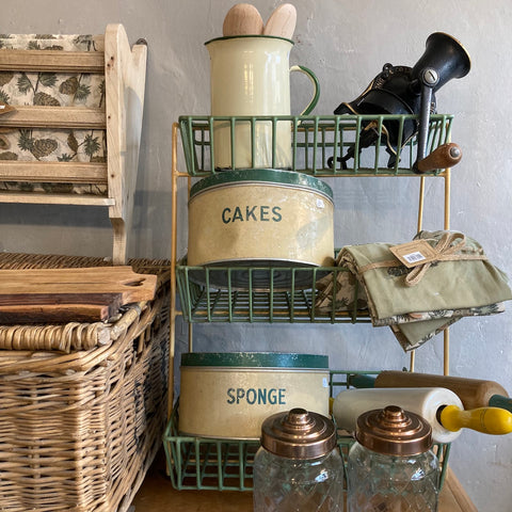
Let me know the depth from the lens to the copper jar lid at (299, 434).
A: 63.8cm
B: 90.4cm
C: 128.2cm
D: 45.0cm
B

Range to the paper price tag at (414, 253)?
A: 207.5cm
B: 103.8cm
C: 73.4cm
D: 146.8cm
B

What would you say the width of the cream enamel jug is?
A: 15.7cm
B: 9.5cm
A

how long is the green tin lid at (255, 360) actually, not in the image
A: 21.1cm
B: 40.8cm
A

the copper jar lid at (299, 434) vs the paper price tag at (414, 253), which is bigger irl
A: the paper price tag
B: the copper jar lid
B

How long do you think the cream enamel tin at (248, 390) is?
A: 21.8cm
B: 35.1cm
A

